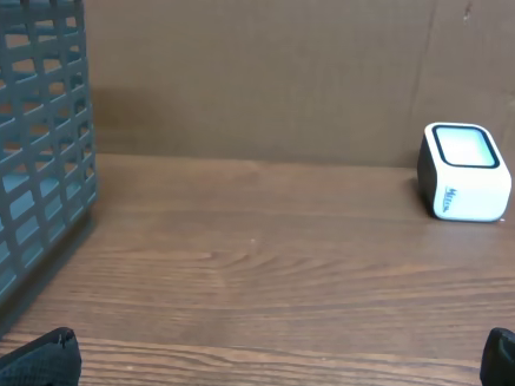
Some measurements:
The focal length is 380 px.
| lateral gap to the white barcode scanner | 22 cm right |
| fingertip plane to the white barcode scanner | 36 cm |
